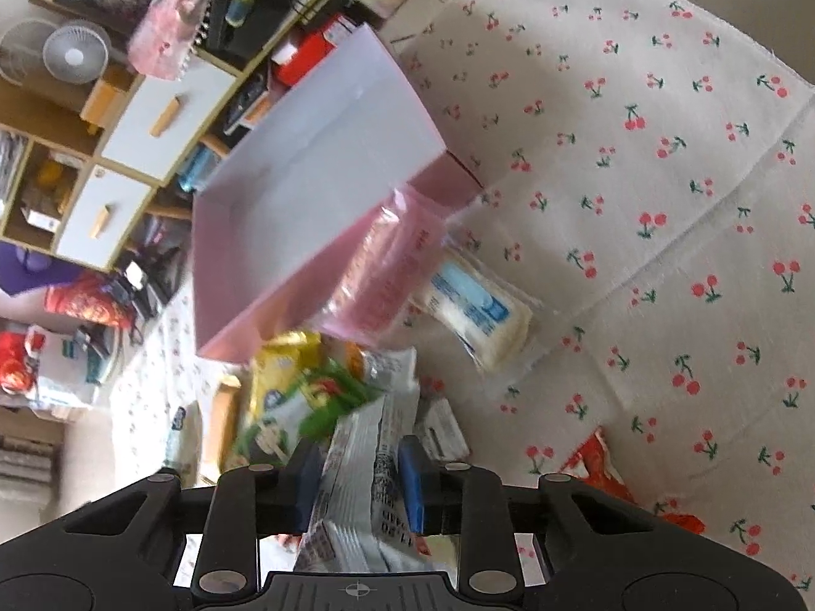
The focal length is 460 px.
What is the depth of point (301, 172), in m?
0.400
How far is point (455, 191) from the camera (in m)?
0.260
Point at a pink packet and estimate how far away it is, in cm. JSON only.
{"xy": [389, 268], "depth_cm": 24.9}
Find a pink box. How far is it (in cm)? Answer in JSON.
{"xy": [259, 311], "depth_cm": 31.9}
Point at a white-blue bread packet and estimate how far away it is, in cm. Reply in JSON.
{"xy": [481, 311], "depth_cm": 22.3}
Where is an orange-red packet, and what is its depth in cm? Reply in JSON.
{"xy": [605, 467], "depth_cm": 17.2}
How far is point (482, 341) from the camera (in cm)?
21.9
